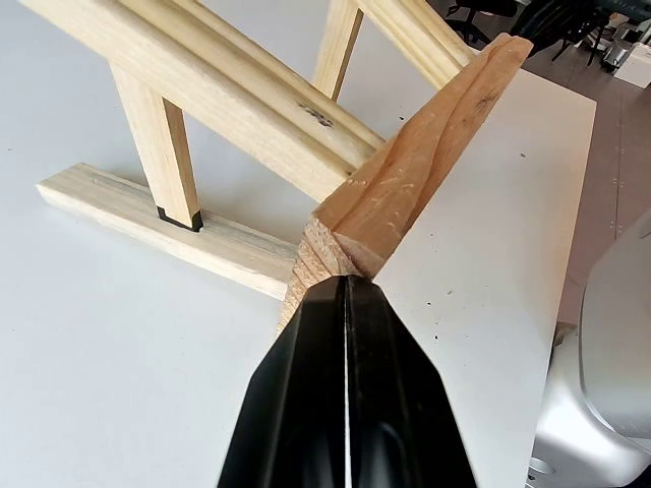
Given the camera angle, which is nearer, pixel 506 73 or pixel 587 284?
pixel 506 73

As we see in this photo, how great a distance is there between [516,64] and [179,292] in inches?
9.26

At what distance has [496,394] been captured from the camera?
8.02 inches

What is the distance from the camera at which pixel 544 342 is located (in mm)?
235

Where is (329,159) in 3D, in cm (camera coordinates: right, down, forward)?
(-0.3, -4.1, 11.9)

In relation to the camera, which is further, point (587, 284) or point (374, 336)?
point (587, 284)

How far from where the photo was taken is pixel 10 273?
0.623 ft

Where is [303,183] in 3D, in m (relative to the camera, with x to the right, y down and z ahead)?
(-0.013, -0.033, 0.124)

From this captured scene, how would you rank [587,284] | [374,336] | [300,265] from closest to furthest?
[374,336] < [300,265] < [587,284]

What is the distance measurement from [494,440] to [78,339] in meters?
0.251

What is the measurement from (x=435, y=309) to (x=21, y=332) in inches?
10.22

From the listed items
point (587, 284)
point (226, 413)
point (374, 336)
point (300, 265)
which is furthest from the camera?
point (587, 284)

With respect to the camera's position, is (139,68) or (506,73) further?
(506,73)

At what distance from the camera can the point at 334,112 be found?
0.409 ft

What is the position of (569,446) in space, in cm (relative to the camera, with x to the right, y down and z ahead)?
(15.4, 12.1, 20.4)

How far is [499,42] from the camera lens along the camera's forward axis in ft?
0.545

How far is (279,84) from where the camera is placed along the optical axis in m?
0.120

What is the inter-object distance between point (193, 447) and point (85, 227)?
0.169m

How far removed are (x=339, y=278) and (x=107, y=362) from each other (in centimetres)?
16.1

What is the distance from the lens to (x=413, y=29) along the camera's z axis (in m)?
0.192

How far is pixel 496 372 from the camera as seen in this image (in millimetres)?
213

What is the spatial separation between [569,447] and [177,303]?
0.275m

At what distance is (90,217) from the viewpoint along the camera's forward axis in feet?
0.727
